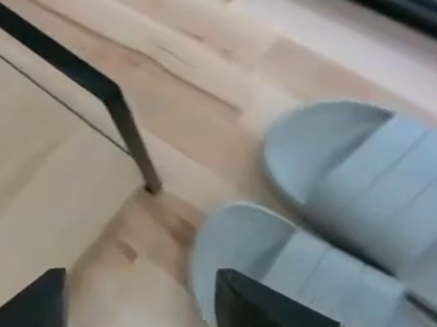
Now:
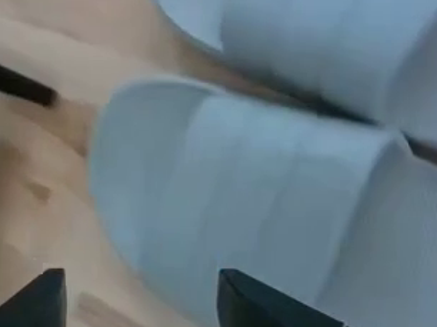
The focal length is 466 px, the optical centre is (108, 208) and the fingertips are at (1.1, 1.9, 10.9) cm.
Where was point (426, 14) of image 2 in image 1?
out of view
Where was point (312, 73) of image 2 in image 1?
[366, 238]
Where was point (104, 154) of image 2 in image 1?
[207, 248]
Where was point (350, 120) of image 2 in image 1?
[377, 270]
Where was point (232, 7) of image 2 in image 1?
[326, 184]
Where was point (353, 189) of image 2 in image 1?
[386, 313]
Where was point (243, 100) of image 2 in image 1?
[317, 239]
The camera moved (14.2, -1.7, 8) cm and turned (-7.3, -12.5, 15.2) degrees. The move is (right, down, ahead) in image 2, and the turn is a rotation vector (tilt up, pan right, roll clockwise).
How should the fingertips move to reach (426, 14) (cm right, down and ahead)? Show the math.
In image 1: out of view, so can't triangulate
Estimated depth ≈ 13.0 cm
Right of the camera ≈ 9.0 cm
Down from the camera ≈ -5.5 cm
From the fingertips = (right, down, depth) - fingertips = (9.0, -5.5, 13.0) - (1.1, 1.9, 10.9) = (7.9, -7.4, 2.1) cm
Between the fingers? no
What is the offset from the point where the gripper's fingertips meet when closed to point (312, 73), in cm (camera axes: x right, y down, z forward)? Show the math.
In image 1: (366, 238)
Lens distortion: small
Without the rotation = (366, 238) rotated by (7.3, 12.5, -15.2) degrees = (513, 83)
Parallax in x = 513 - 312 = 201 px
Pixels from centre = 513 - 108 = 405 px
Depth = (focal length * move right - pixels from centre * move ahead) / parallax = (466 * 14.2 - 405 * 8) / 201 = (6617.2 - 3240) / 201 = 3377.2 / 201 = 16.8 cm
Right of the camera = (x - centre x) * depth / focal length = (312 - 108) * 16.8 / 466 = 7.4 cm
Down from the camera = (y - centre y) * depth / focal length = (73 - 208) * 16.8 / 466 = -4.9 cm
From the fingertips = (right, down, depth) - fingertips = (7.4, -4.9, 16.8) - (1.1, 1.9, 10.9) = (6.3, -6.8, 5.9) cm
Between the fingers? no
